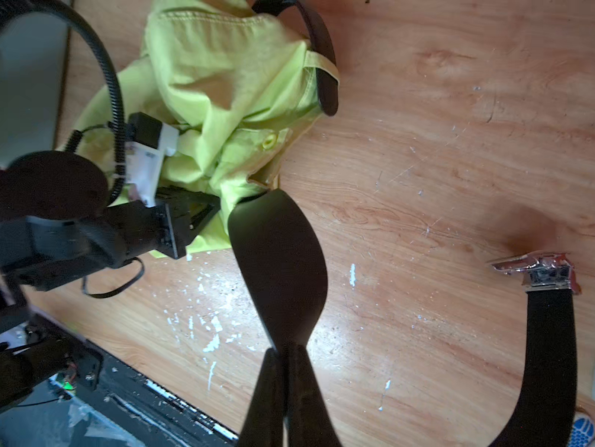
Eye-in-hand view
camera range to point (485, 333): 12.0 inches
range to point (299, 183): 13.6 inches
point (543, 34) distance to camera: 10.6 inches
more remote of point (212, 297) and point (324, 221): point (212, 297)
